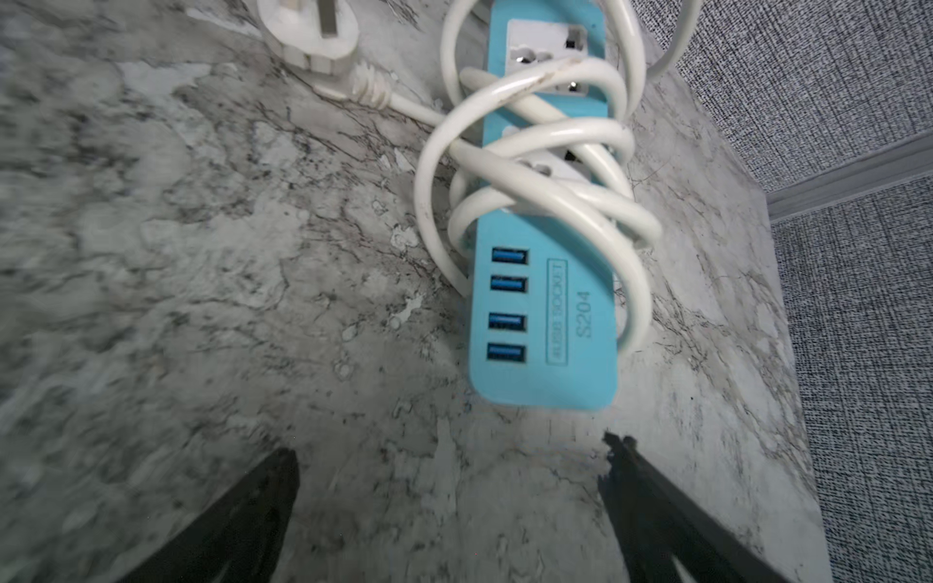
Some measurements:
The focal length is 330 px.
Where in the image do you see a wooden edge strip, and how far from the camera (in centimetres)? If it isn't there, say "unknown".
unknown
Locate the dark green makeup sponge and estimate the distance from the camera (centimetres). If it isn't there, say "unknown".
unknown
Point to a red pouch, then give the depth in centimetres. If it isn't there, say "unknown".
unknown
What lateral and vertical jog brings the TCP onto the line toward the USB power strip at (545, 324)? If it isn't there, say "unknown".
Right: 2.4 cm, then up: 2.9 cm.
